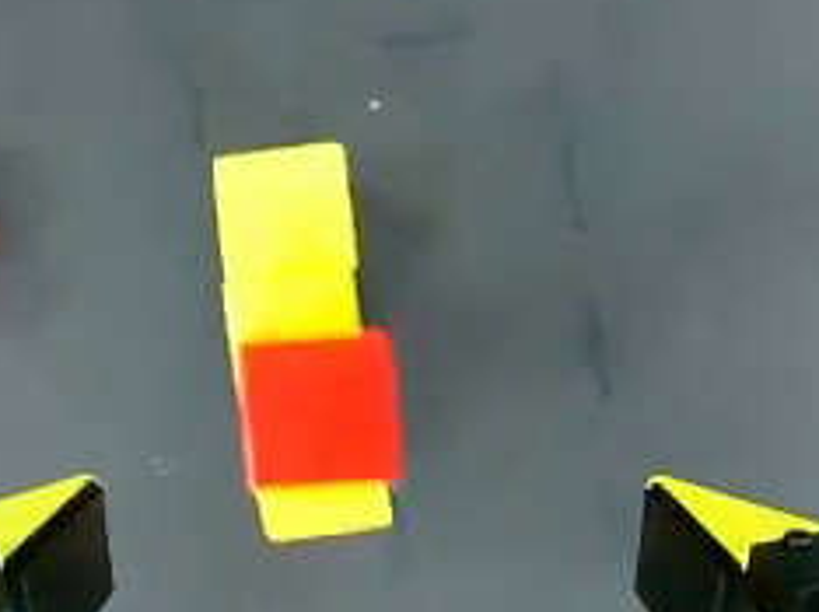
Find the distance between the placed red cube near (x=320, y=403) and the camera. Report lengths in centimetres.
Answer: That's 16.1 cm.
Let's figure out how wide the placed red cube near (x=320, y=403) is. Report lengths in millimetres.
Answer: Looks like 34 mm.
